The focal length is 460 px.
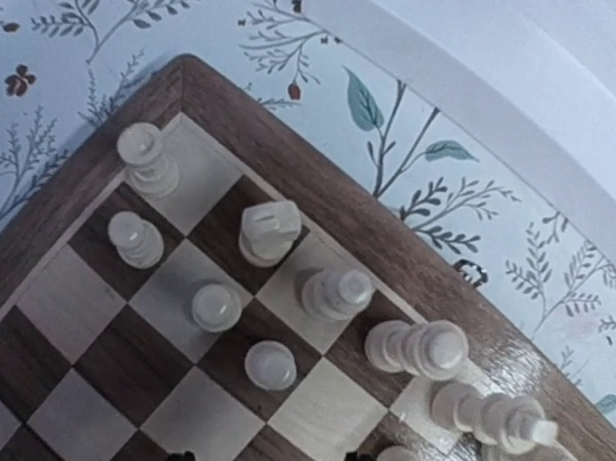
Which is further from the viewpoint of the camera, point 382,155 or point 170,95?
point 382,155

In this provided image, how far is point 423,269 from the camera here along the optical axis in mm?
160

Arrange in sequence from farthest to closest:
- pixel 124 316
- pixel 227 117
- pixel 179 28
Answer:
pixel 179 28, pixel 227 117, pixel 124 316

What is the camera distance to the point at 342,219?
0.159 metres

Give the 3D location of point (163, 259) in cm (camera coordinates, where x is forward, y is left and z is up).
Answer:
(14.6, 4.8, -0.9)

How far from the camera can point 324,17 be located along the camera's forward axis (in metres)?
0.196

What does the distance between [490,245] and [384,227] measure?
64 millimetres

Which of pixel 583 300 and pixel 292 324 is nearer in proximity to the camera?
pixel 292 324

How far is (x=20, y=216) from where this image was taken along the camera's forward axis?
0.140 metres

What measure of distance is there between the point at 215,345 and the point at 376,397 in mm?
58

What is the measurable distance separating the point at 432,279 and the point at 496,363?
0.042 meters

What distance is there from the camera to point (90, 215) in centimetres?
14.5

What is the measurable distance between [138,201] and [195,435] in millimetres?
81

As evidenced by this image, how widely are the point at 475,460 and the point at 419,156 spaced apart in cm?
12.8

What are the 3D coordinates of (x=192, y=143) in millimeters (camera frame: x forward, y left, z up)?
(156, 41, 31)

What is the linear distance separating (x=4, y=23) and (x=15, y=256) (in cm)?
13.5

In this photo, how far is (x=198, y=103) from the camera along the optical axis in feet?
0.524

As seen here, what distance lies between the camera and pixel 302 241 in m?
0.155

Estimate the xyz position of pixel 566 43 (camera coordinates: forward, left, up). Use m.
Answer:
(0.228, -0.156, 0.112)

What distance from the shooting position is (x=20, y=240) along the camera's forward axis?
0.138 metres

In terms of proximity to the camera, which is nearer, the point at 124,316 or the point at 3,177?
the point at 124,316

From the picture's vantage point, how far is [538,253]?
0.648ft

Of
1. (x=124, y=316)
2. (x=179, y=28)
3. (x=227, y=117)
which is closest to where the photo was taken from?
(x=124, y=316)
